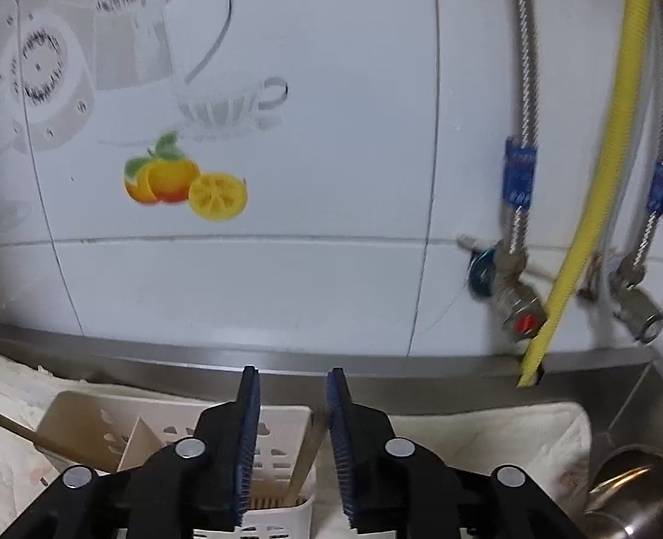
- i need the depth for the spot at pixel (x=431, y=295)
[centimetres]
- 29.6 cm
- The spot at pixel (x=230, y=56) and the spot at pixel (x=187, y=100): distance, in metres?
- 0.044 m
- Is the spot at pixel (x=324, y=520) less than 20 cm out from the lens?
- no
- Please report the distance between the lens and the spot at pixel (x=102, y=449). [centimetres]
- 23.5 cm
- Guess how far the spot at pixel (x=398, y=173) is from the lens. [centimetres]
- 25.1 cm
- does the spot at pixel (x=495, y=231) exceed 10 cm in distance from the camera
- yes
